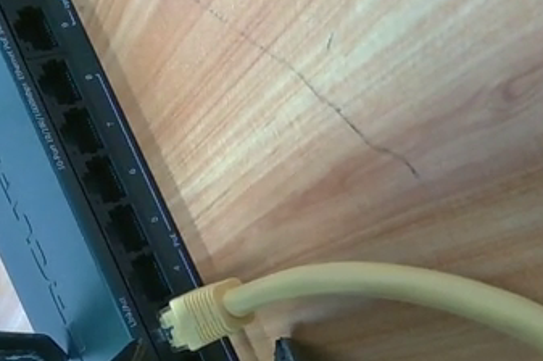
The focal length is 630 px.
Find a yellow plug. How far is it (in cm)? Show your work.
Location: (198, 315)
Endpoints: (194, 291), (216, 341)
Apparent size = sqrt((216 - 194)**2 + (341 - 291)**2) = 55 px
Real size ~ 1.3 cm
Depth = focal length * real size / apparent size = 630 * 1.3 / 55 = 14.9 cm
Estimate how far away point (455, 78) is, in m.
0.087
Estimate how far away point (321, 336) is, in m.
0.135
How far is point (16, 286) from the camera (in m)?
0.237
